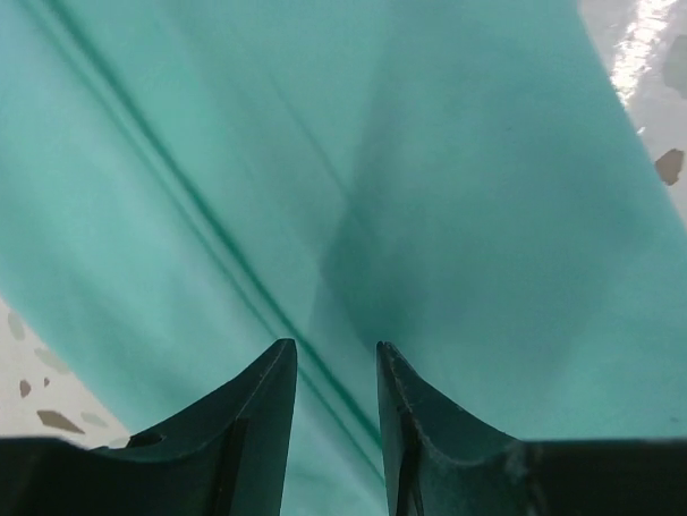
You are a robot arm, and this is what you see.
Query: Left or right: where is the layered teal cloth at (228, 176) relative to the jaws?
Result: left
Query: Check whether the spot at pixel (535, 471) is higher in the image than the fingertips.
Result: no
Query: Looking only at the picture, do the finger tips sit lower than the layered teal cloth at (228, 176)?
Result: yes
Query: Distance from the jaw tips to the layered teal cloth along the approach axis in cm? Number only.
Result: 5.1
